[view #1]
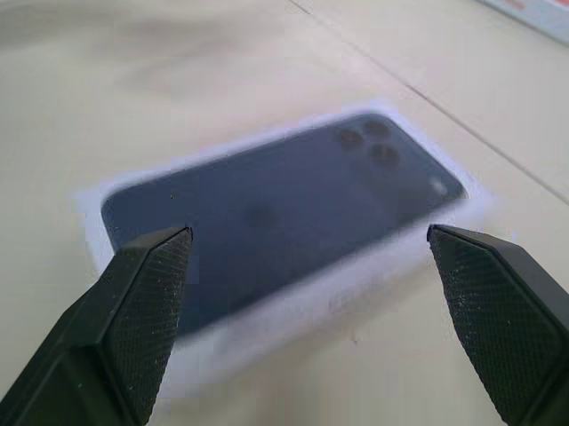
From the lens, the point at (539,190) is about 23 cm away.
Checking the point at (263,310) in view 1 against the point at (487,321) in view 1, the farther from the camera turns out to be the point at (263,310) in view 1.
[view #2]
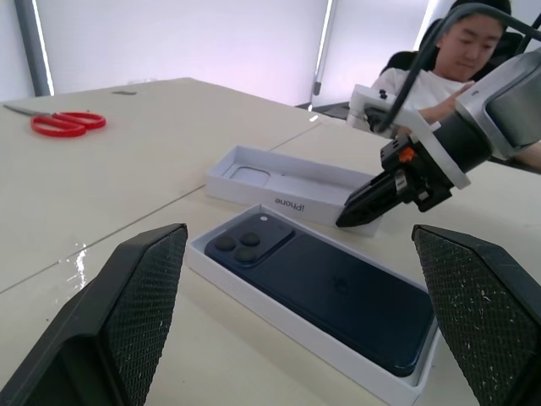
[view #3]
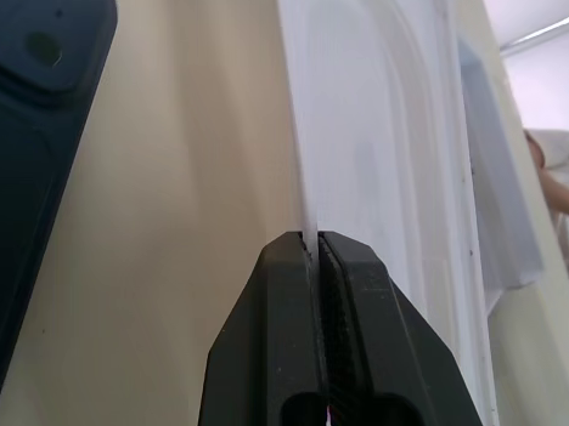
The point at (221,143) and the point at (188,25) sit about 4 cm from each other.
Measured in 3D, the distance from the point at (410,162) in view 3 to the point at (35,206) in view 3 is 13 cm.
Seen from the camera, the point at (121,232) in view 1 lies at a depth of 15 cm.
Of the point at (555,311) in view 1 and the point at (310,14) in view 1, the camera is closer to the point at (555,311) in view 1.
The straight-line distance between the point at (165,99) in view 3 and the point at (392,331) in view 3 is 10 cm.
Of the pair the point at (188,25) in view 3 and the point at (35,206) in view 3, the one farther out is the point at (188,25) in view 3.
